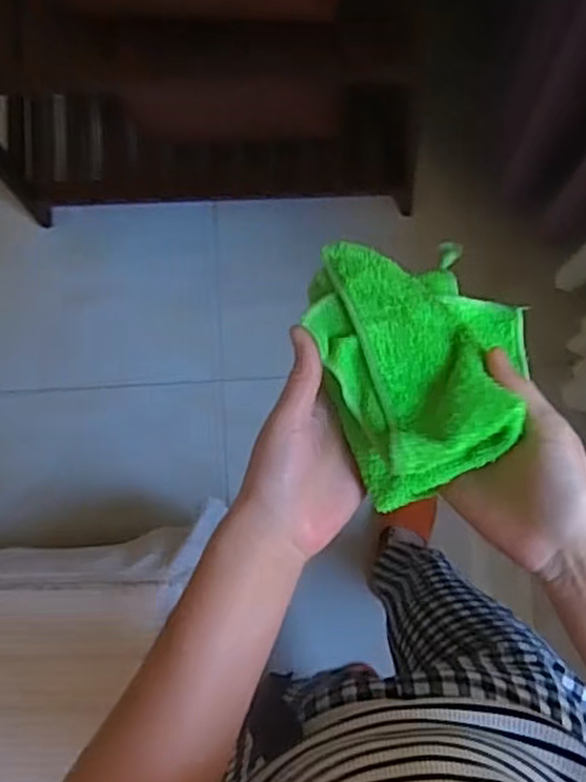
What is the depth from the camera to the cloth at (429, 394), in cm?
43.7
